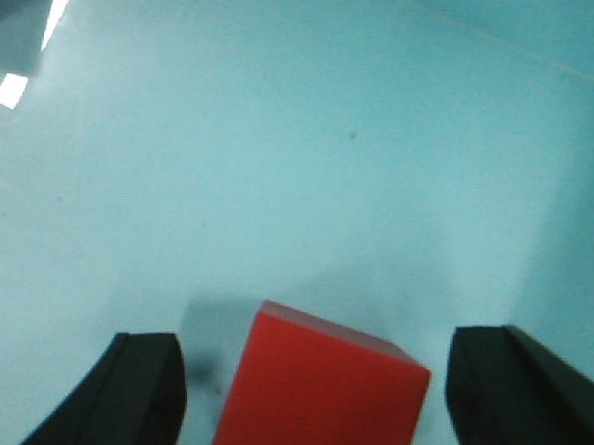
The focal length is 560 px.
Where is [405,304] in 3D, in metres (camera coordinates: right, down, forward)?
(0.029, 0.022, 0.151)

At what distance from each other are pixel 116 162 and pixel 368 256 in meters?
0.073

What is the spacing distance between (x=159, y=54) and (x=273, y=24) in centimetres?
3.3

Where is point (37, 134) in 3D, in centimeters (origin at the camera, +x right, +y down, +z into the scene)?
(-6.9, -2.4, 15.1)

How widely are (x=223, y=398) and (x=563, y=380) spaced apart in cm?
8.7

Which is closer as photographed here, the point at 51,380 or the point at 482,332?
the point at 482,332

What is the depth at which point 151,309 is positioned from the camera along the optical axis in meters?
0.148

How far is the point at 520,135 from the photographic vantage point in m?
0.157

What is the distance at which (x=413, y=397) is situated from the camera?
0.372 ft

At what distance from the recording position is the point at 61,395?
0.145 m

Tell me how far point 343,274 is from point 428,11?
78 mm

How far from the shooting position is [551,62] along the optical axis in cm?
15.6

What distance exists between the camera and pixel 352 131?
0.156m

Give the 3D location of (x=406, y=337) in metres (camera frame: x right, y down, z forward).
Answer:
(0.029, 0.031, 0.150)

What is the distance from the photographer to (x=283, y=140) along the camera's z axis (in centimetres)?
15.5

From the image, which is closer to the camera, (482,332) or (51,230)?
(482,332)

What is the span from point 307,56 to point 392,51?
2.4 centimetres

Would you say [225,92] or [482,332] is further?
[225,92]

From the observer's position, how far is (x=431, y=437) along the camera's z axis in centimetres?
15.2

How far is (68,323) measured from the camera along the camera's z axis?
0.147 m

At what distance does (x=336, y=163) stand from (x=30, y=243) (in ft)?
0.275
